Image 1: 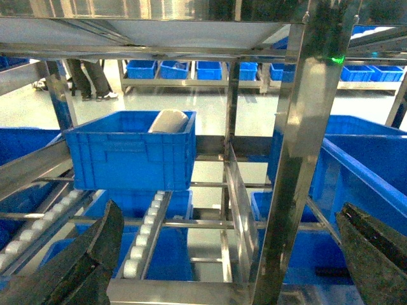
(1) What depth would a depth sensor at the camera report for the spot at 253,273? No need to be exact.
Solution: 0.37 m
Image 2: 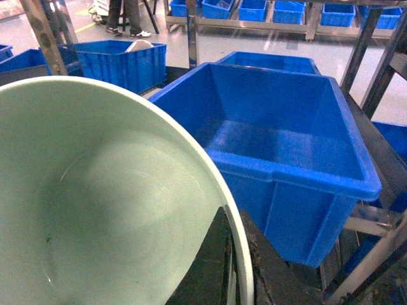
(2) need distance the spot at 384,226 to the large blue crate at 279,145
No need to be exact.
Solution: 0.29 m
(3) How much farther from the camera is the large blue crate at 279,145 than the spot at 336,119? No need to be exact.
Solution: 0.20 m
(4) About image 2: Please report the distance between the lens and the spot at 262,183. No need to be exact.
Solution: 0.31 m
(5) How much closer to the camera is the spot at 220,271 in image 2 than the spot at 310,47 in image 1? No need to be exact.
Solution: 0.13 m
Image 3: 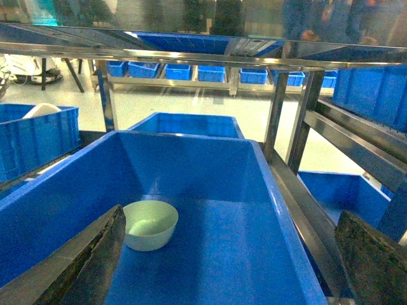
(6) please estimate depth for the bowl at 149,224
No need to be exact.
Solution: 0.54 m
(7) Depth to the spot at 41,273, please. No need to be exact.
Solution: 0.07 m
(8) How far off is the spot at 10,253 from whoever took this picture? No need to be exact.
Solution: 0.30 m
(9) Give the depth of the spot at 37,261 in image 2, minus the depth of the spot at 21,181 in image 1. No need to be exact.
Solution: -0.67 m
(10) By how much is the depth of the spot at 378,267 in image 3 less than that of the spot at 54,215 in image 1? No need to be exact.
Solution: 0.51 m
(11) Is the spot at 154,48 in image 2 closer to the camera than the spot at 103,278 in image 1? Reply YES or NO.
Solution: NO
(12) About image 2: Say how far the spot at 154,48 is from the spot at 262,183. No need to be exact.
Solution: 0.94 m
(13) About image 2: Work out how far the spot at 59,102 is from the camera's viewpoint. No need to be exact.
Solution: 0.08 m
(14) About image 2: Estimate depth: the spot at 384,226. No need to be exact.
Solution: 0.48 m
